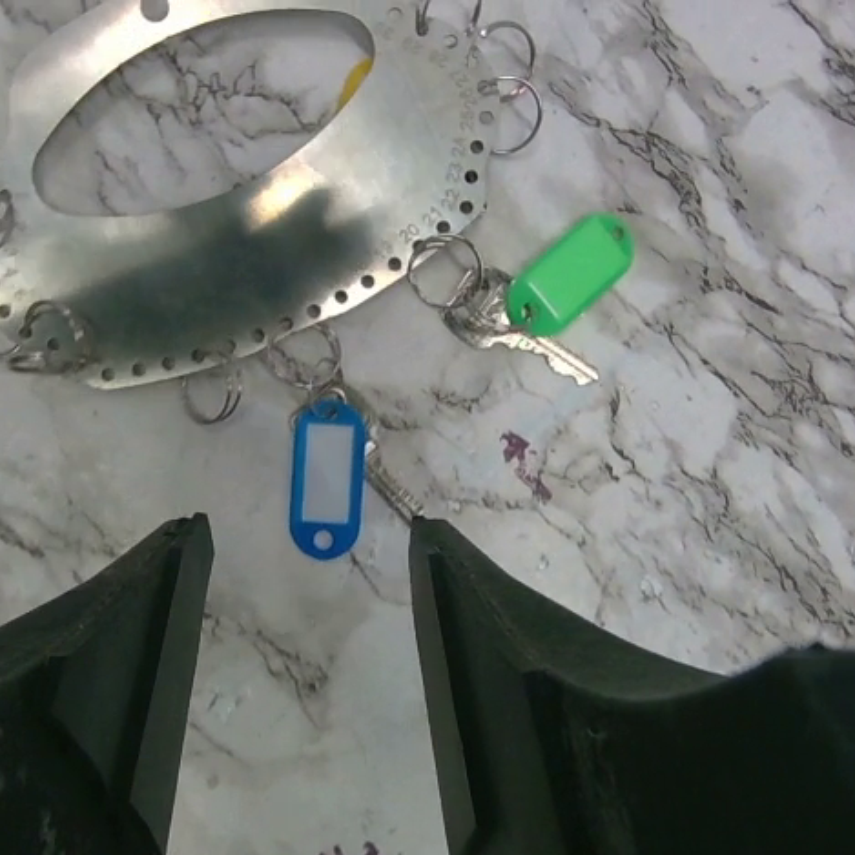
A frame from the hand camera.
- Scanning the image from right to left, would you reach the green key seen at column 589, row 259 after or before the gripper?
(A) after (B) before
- B
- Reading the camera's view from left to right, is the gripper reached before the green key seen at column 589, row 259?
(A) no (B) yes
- B
